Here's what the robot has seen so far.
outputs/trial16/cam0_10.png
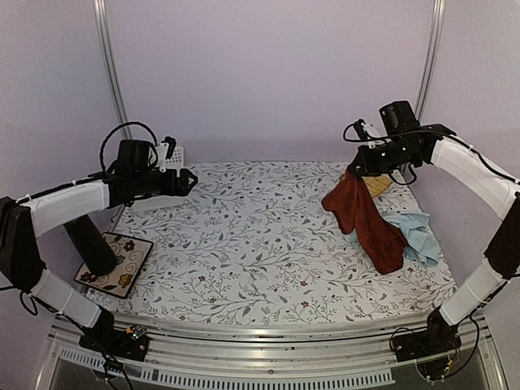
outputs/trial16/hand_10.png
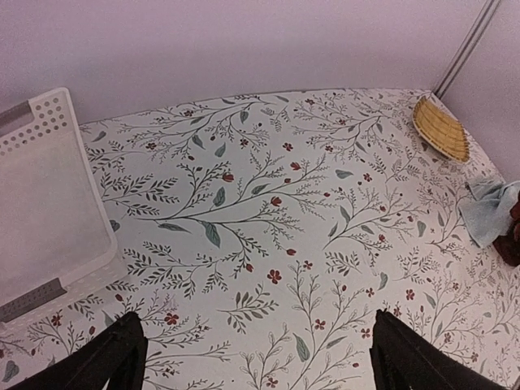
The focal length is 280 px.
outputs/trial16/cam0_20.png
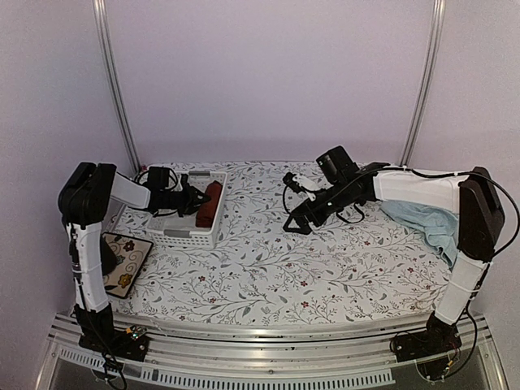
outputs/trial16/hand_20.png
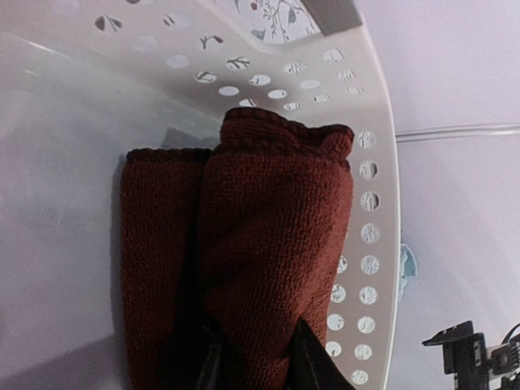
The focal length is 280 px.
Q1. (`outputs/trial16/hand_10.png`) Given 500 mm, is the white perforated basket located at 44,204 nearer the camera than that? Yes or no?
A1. yes

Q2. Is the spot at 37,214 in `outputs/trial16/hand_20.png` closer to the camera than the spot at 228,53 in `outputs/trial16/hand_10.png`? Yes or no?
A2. yes

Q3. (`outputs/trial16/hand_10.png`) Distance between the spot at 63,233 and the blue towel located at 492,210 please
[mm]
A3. 750

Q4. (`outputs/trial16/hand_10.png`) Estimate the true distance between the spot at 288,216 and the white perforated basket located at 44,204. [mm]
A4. 335

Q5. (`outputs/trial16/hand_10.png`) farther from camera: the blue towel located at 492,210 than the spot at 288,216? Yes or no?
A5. yes

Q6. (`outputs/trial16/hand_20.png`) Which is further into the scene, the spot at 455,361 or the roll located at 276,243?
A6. spot at 455,361

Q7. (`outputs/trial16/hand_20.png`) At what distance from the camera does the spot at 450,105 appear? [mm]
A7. 539

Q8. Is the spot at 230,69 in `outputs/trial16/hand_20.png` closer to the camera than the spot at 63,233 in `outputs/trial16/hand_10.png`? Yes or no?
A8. yes

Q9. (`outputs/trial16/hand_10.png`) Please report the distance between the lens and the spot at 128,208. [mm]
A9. 329

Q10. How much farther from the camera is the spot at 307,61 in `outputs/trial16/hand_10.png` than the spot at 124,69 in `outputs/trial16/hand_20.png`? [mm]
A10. 393

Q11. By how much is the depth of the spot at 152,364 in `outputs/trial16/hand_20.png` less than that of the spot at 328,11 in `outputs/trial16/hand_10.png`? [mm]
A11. 325

